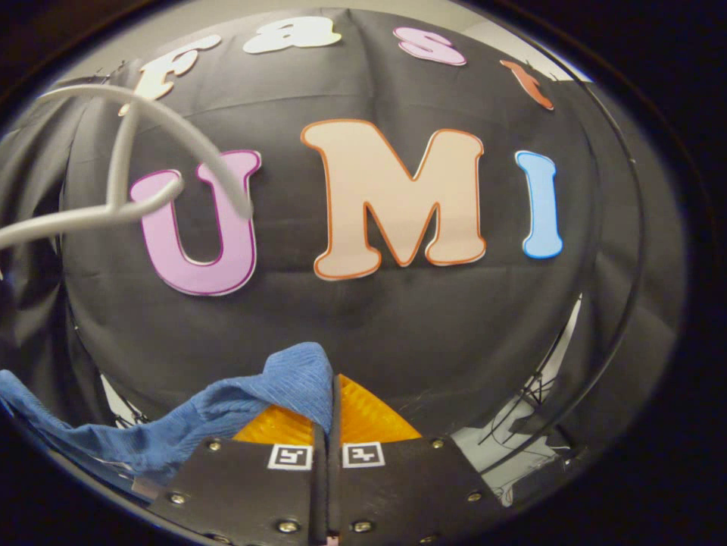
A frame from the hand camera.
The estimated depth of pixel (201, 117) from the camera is 304mm.
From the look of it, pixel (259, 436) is 67mm from the camera.
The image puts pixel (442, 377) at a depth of 525mm.
